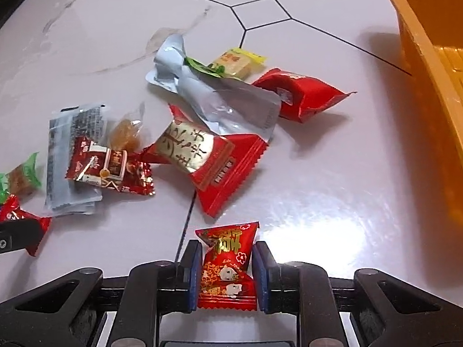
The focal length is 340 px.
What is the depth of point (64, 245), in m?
0.20
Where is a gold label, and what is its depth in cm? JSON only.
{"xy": [209, 158], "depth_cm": 18.3}
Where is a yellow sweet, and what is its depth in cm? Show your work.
Location: (239, 61)
Edges: (214, 59), (265, 68)
Span in pixels = √((265 − 214)² + (68 − 59)²) = 52 px
Physical span ≈ 4.0 cm
Depth = focal length × physical span ÷ span in pixels = 340 × 4.0 ÷ 52 = 26.2 cm
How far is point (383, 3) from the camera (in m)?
0.28
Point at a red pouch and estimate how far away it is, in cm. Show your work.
Location: (299, 93)
Edges: (294, 121), (306, 75)
Span in pixels = √((306 − 294)² + (121 − 75)²) = 48 px
Physical span ≈ 2.9 cm
Depth = focal length × physical span ÷ span in pixels = 340 × 2.9 ÷ 48 = 20.5 cm
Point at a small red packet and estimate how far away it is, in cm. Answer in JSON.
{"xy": [109, 167], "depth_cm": 19.8}
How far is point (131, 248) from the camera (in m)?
0.19
